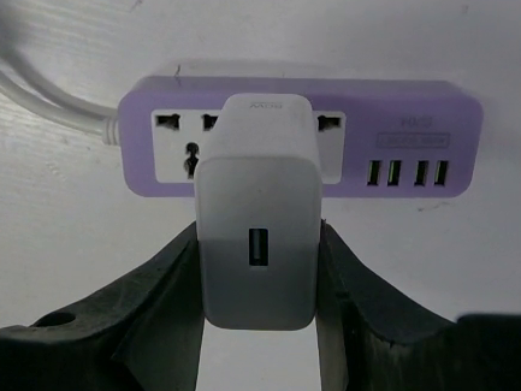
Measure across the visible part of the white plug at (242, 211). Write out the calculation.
True size ~ 3.1 cm
Edges: (196, 211), (320, 211)
Size in pixels = 320 - 196 = 124 px
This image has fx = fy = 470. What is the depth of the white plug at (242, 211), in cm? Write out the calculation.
Distance = focal length * true size / size in pixels = 470 * 3.1 / 124 = 11.8 cm
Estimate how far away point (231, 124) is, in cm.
13.4
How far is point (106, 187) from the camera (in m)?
0.244
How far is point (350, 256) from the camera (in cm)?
10.9
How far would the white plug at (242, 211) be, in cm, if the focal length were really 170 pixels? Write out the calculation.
Distance = focal length * true size / size in pixels = 170 * 3.1 / 124 = 4.2 cm
